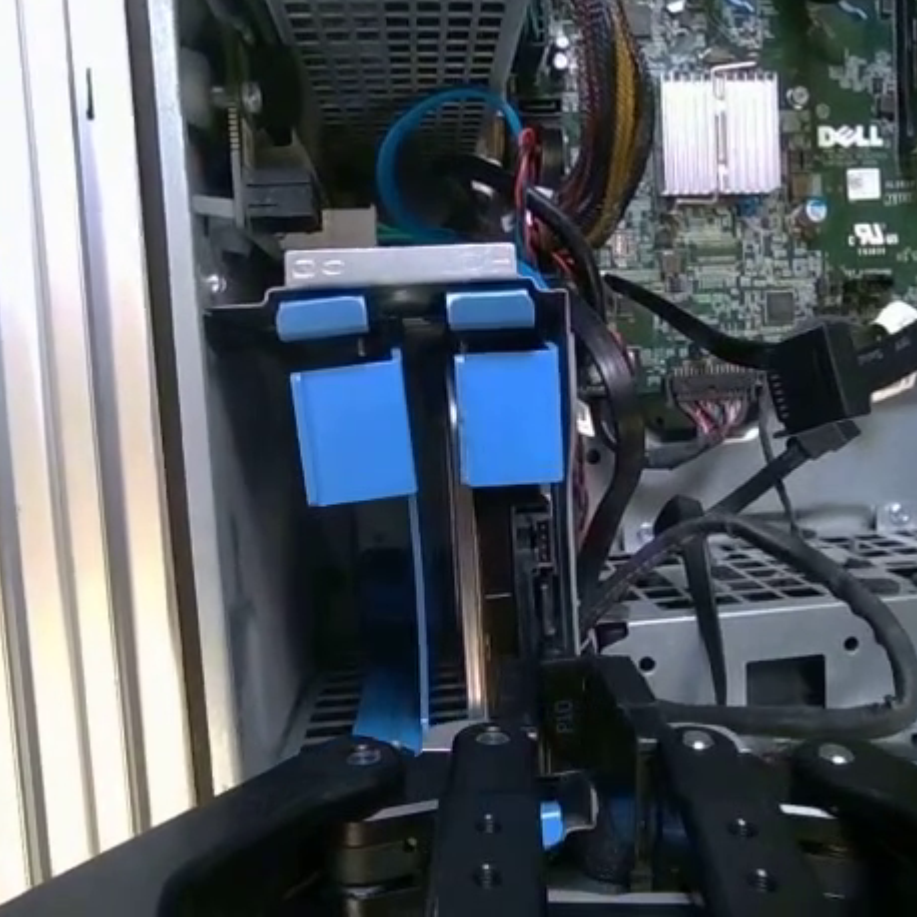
width across the connector at pixel <815, 377> = 1.4 centimetres.
Euclidean distance the connector at pixel <815, 377> to the perforated cage at pixel <389, 31> = 11.7 centimetres.
